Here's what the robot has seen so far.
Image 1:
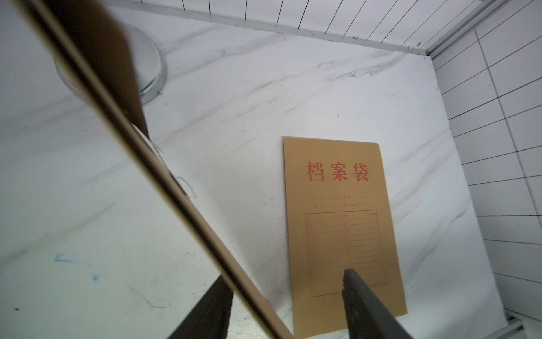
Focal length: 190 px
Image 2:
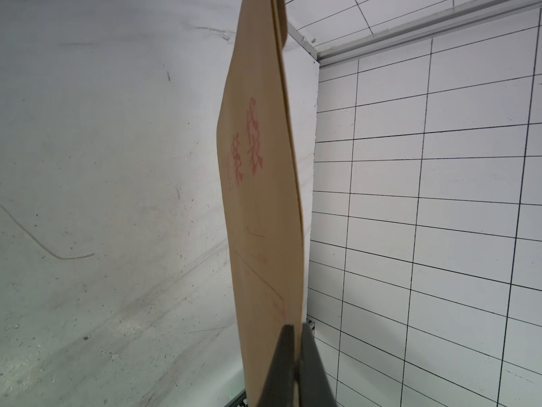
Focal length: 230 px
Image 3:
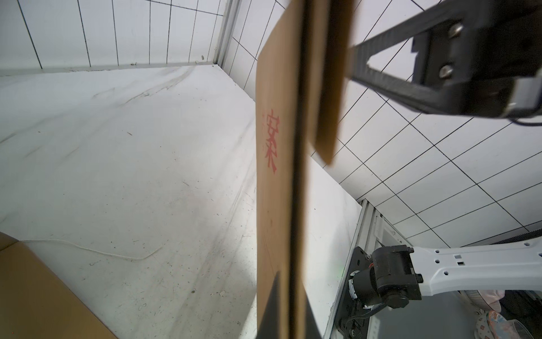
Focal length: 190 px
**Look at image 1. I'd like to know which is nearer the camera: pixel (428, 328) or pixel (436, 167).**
pixel (428, 328)

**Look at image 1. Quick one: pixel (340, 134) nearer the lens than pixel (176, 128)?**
no

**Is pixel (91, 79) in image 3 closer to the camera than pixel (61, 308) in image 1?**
no

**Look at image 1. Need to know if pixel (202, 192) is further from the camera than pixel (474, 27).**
no

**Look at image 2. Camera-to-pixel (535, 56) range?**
0.365 metres

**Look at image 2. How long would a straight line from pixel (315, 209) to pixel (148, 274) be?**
0.458 metres

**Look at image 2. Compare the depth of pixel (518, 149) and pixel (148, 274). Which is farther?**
pixel (518, 149)

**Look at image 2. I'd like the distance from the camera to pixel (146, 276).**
0.312 metres

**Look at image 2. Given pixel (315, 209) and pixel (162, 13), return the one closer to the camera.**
pixel (162, 13)

